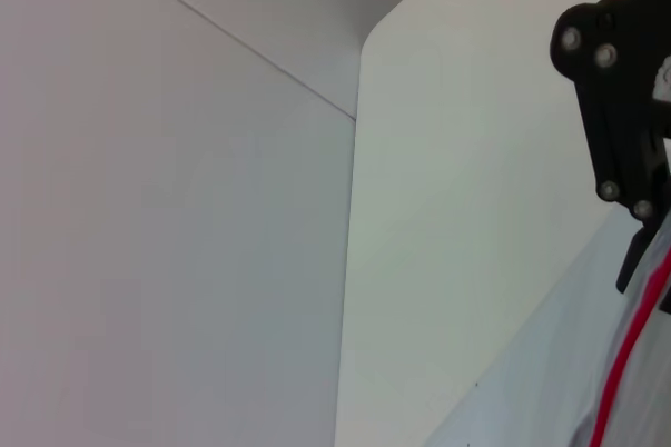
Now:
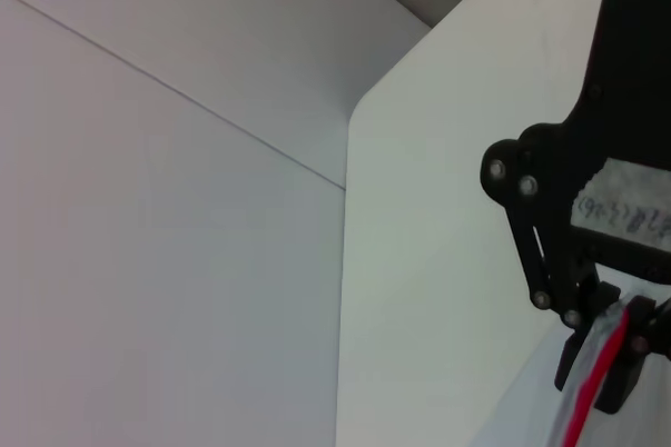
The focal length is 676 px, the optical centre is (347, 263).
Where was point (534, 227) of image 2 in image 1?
[607, 106]
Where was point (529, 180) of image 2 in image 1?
[607, 49]
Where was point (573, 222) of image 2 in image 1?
[656, 96]
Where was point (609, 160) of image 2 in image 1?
out of view
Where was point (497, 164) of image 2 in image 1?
[572, 32]
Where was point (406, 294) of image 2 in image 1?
[417, 226]
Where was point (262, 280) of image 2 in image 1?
[268, 209]
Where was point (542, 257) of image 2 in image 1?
[613, 142]
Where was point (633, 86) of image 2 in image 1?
out of view
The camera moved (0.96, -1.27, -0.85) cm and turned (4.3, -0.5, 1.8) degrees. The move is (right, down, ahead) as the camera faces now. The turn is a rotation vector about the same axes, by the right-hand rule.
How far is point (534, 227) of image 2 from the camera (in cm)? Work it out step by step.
In image 1: (607, 106)
Lens distortion: small
With the camera's turn undone = (607, 106) rotated by (-4.3, 0.5, -1.8) degrees = (606, 150)
Disparity in y = 150 - 227 = -77 px
Pixels from centre = 150 - 263 = -113 px
Depth = (focal length · move down - pixels from centre · move ahead) / disparity = (676 · (-1.27) - (-113) · (-0.85)) / (-77) = (-858.52 - 96.05) / (-77) = -954.57 / (-77) = 12.4 cm
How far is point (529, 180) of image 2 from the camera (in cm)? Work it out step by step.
In image 1: (607, 49)
Lens distortion: small
With the camera's turn undone = (607, 49) rotated by (-4.3, 0.5, -1.8) degrees = (602, 95)
Disparity in y = 95 - 180 = -85 px
Pixels from centre = 95 - 263 = -168 px
Depth = (focal length · move down - pixels from centre · move ahead) / disparity = (676 · (-1.27) - (-168) · (-0.85)) / (-85) = (-858.52 - 142.8) / (-85) = -1001.32 / (-85) = 11.8 cm
